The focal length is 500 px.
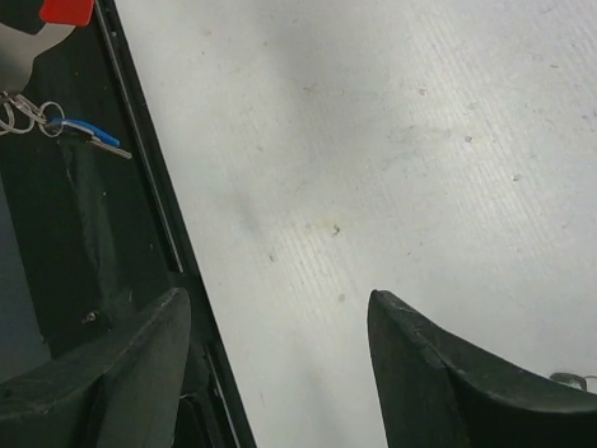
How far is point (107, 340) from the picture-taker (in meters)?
0.102

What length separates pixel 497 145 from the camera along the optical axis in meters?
0.313

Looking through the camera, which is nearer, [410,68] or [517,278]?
[517,278]

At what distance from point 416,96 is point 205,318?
8.44 inches

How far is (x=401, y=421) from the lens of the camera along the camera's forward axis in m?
0.107

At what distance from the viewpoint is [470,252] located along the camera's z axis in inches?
12.24

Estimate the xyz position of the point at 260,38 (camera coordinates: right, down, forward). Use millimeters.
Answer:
(-28, -137, 373)

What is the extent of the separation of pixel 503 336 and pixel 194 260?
217mm

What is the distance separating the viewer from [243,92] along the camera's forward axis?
1.222ft

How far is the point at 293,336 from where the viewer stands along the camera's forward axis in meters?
0.340

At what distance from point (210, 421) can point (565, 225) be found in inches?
10.50

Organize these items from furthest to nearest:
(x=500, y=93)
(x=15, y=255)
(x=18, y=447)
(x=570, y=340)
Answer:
(x=15, y=255)
(x=500, y=93)
(x=570, y=340)
(x=18, y=447)

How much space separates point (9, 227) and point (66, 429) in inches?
16.85

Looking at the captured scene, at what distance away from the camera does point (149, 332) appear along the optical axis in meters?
0.107

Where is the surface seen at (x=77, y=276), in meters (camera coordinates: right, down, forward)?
(-0.180, 0.043, 0.401)

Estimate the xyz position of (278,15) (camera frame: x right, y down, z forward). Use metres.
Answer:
(-0.015, -0.153, 0.371)

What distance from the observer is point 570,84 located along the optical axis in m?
0.304

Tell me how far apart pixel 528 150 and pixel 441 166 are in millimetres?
52

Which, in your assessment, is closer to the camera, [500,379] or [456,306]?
[500,379]

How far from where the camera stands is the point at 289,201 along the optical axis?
0.352 meters

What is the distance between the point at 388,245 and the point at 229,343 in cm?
13.2

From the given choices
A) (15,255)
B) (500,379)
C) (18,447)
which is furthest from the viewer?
(15,255)
